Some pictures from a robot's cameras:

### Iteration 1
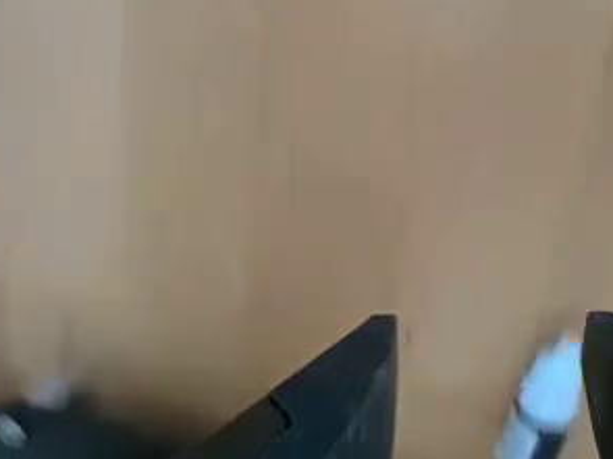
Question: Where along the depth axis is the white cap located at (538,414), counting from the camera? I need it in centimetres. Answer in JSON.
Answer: {"value_cm": 21.0}


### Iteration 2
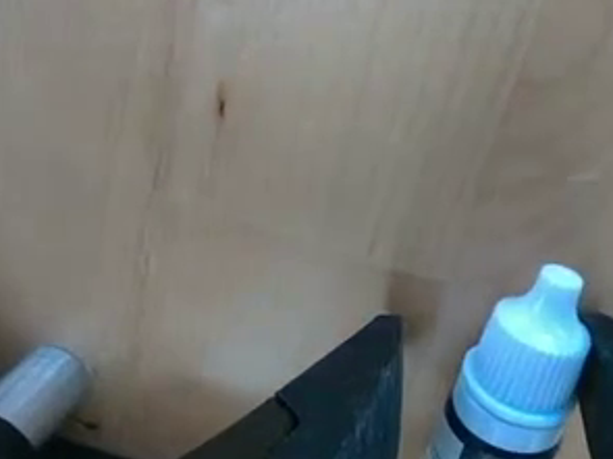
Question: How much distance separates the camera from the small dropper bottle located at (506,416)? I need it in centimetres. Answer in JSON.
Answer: {"value_cm": 9.3}


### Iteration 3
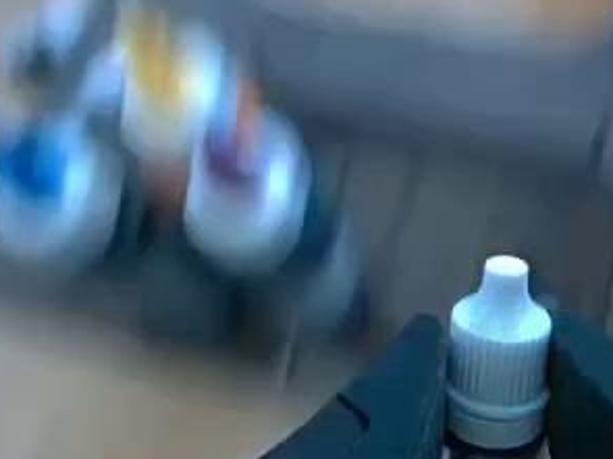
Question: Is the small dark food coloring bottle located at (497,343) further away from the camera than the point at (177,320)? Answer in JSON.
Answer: {"value": false}

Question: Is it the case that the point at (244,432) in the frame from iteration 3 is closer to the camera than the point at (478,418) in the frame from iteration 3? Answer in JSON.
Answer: {"value": false}

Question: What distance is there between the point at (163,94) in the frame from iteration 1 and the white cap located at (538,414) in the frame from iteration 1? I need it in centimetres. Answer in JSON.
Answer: {"value_cm": 15.7}

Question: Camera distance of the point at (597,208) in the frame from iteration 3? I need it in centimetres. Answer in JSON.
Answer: {"value_cm": 25.4}

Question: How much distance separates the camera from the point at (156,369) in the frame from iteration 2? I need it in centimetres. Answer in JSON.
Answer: {"value_cm": 12.2}

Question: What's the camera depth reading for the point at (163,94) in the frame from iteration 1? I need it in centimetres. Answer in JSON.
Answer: {"value_cm": 21.7}

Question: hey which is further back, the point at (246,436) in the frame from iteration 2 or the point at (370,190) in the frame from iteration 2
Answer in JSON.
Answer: {"value": "point at (370,190) in the frame from iteration 2"}

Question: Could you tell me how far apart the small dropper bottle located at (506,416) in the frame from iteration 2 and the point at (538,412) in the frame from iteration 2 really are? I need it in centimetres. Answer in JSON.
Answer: {"value_cm": 0.5}

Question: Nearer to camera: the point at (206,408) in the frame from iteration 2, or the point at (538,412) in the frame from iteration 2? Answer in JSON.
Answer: {"value": "point at (538,412) in the frame from iteration 2"}

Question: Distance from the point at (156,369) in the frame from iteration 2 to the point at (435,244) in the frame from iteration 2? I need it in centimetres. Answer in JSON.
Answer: {"value_cm": 5.5}

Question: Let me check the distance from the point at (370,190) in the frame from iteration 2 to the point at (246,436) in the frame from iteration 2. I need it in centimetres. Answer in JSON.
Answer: {"value_cm": 4.4}

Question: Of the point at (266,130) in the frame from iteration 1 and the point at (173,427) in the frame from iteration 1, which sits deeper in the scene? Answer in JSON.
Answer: {"value": "point at (173,427) in the frame from iteration 1"}

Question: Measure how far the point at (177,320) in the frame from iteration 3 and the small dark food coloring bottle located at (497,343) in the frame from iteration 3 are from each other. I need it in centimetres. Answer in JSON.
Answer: {"value_cm": 20.7}

